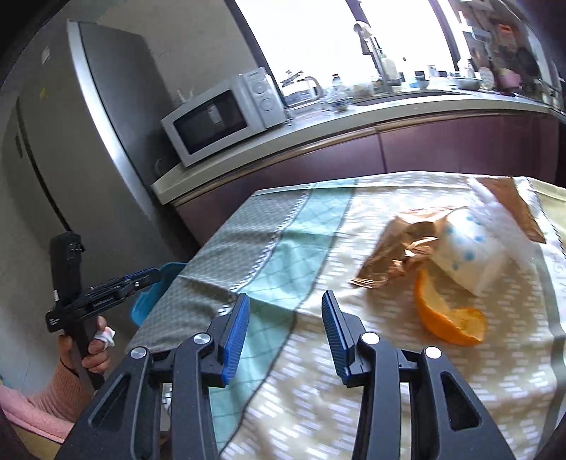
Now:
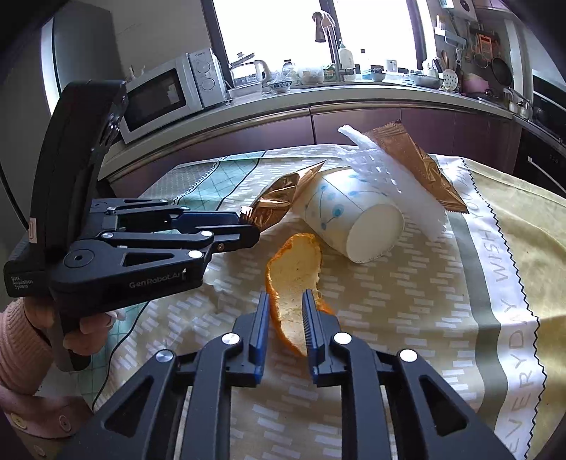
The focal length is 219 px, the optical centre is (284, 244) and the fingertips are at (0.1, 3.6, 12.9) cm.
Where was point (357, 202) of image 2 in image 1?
[484, 248]
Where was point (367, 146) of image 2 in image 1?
[489, 199]
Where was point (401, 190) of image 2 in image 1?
[507, 233]
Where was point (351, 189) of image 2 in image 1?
[475, 235]
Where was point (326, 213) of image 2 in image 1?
[457, 256]
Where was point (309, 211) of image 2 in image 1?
[440, 252]
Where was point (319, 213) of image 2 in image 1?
[451, 255]
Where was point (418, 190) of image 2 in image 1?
[516, 231]
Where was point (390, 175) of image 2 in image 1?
[502, 222]
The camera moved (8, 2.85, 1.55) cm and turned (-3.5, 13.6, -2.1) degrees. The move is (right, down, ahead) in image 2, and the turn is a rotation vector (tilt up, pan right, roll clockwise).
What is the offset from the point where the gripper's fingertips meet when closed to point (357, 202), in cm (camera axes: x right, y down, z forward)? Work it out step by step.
Same point in image 1: (484, 248)
Lens distortion: too large to triangulate
Estimated depth ≈ 14.1 cm
Right of the camera ≈ 5.0 cm
Down from the camera ≈ -2.9 cm
Offset = (right, down, depth) − fingertips = (5.0, -2.9, 14.1) − (0.1, 3.6, 12.9) = (4.9, -6.5, 1.2) cm
If I closed now, would that point be between the fingertips? no
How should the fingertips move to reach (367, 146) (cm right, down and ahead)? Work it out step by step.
Same point in image 1: (489, 199)
Lens distortion: large, but it has little effect on this depth
Corrected for the turn = (489, 199) rotated by (3.5, -13.6, 2.1) degrees = (411, 199)
Disparity in y = 199 − 146 = 53 px
Pixels from centre = 199 − 244 = -45 px
Depth = (focal length × move down − pixels from centre × move ahead) / disparity = (219 × 2.85 − (-45) × 1.55) / 53 = (624.15 − (-69.75)) / 53 = 693.9 / 53 = 13.1 cm
Right of the camera ≈ 5.7 cm
Down from the camera ≈ -6.7 cm
Offset = (right, down, depth) − fingertips = (5.7, -6.7, 13.1) − (0.1, 3.6, 12.9) = (5.6, -10.3, 0.2) cm
If I closed now, would that point be between the fingertips? no
